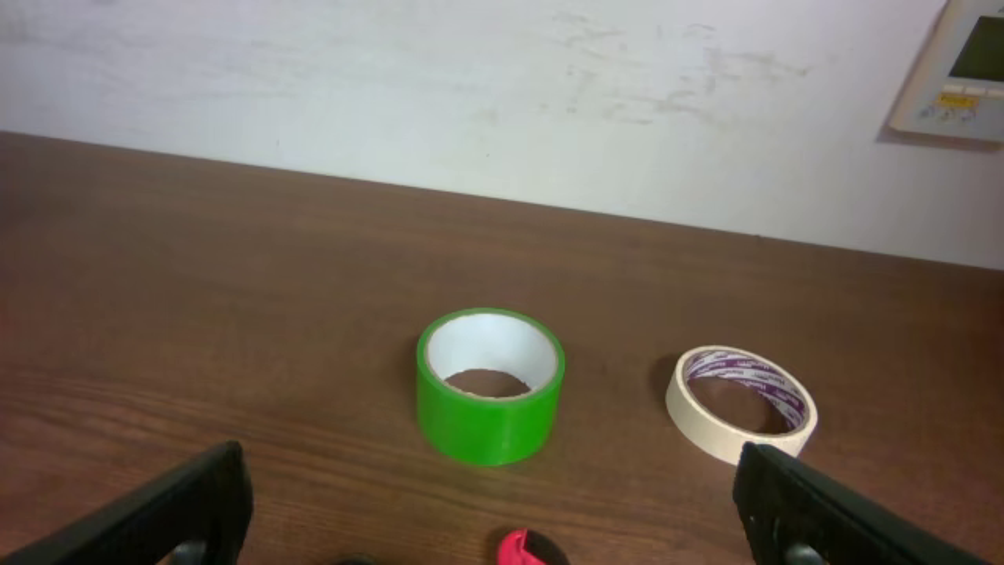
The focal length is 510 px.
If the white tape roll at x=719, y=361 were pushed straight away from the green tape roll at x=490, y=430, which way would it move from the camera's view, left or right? Right.
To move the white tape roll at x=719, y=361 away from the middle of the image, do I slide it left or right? Right.
